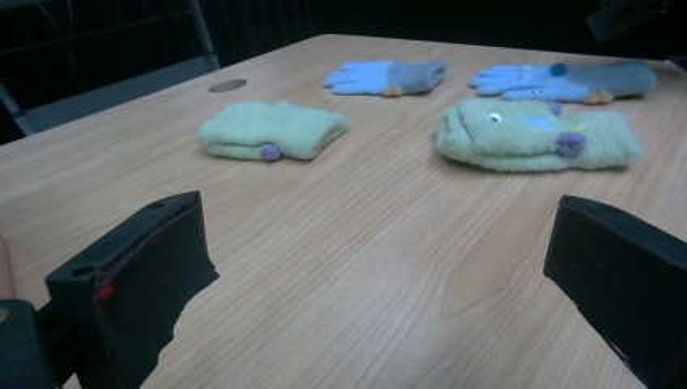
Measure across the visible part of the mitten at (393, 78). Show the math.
Actual size ≈ 12.7 cm
Edge pixels: (326, 80), (443, 78)
Apparent size = √((443 - 326)² + (80 - 78)²) = 117 px
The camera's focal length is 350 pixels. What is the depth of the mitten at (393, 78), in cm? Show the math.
Depth = focal length × actual size / apparent size = 350 × 12.7 / 117 = 38.0 cm
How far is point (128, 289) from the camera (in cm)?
6.4
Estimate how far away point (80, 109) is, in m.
1.373
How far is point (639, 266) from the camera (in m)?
0.064
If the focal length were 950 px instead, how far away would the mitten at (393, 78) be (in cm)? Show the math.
Depth = focal length × actual size / apparent size = 950 × 12.7 / 117 = 103.1 cm
